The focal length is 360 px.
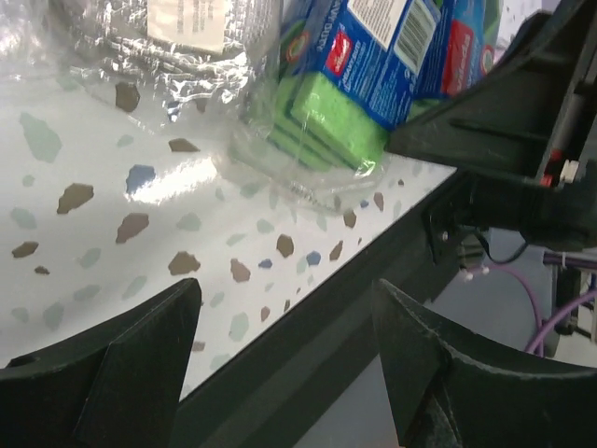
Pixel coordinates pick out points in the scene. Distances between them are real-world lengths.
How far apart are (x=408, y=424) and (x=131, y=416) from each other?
73mm

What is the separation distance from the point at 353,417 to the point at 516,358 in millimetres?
324

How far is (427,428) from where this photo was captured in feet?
0.281

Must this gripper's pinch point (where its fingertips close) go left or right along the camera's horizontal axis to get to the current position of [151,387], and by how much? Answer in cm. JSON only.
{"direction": "left", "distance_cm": 3.4}

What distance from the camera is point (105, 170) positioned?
18.2 cm

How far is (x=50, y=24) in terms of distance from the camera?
15.8 cm

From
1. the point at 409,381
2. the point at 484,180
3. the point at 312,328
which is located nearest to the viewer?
the point at 409,381

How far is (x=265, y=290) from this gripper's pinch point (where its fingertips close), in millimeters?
118

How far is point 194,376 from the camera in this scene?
236mm

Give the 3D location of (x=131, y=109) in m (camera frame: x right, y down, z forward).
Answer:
(-0.088, -0.060, 0.185)

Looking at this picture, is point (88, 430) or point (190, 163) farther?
point (190, 163)

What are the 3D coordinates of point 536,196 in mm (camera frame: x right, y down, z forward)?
(230, -30, 356)

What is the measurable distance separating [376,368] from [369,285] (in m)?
0.093

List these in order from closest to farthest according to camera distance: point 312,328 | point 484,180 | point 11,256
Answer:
1. point 11,256
2. point 312,328
3. point 484,180

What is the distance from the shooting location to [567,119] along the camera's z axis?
184 millimetres

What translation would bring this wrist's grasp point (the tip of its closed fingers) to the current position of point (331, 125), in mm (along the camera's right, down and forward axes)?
(23, -80, 50)

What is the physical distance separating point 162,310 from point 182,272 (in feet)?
0.375

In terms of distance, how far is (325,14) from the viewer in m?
0.191

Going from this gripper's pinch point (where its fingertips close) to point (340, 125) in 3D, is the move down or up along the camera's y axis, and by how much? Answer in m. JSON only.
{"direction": "up", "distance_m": 0.081}

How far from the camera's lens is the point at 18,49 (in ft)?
0.501

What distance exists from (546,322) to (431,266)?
1.654 feet

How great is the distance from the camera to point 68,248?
17.7 cm

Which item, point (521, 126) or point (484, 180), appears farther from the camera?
point (484, 180)

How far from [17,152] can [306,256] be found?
7.38 inches

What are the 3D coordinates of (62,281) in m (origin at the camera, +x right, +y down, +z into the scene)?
(-0.119, 0.027, 0.177)

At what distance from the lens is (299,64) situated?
0.194 metres

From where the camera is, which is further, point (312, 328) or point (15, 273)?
point (312, 328)
